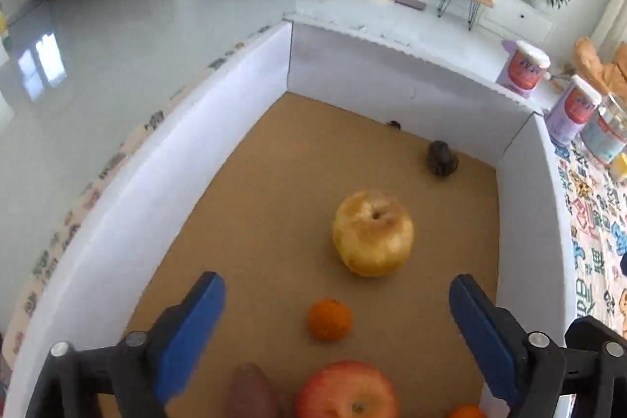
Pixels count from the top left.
Operator: With pixel rows counted downward from the top edge, which has the smaller row number, the sweet potato or the yellow apple seen at (372, 233)?
Robot: the yellow apple
Operator: If the white-walled box seen at (157, 181) were dragged vertically to the bottom of the photo, would the bottom-left quarter contain it?
Robot: yes
Operator: If air were blown at the dark fruit seen at (443, 158) from the photo's middle outward, which way would the dark fruit seen at (443, 158) be pushed, left or right?
Robot: right
Operator: If one sentence says the dark fruit seen at (443, 158) is not left of centre and another says the dark fruit seen at (443, 158) is not right of centre, which sentence is wrong, the second or the first?
Robot: the second
Operator: In 'the sweet potato is ___ the camera than the yellow apple seen at (372, 233)', which phrase, closer to or farther from, would make the sentence wrong?
Robot: farther from
Operator: Would a stick that only spans the distance from the camera to the dark fruit seen at (443, 158) be long enough to touch the sweet potato from the camera?
Robot: yes
